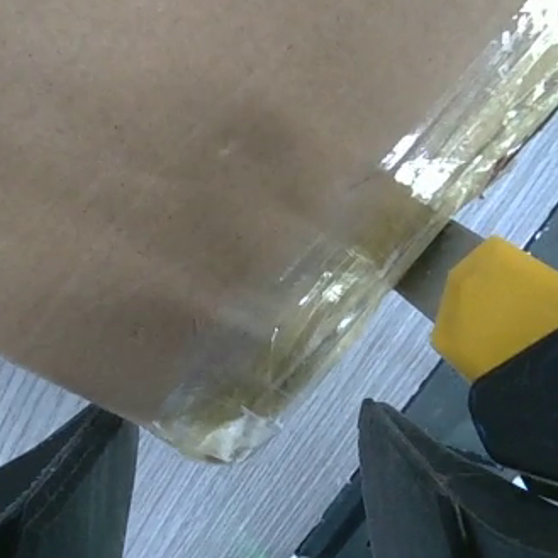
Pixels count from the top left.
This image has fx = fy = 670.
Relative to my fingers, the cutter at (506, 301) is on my right.
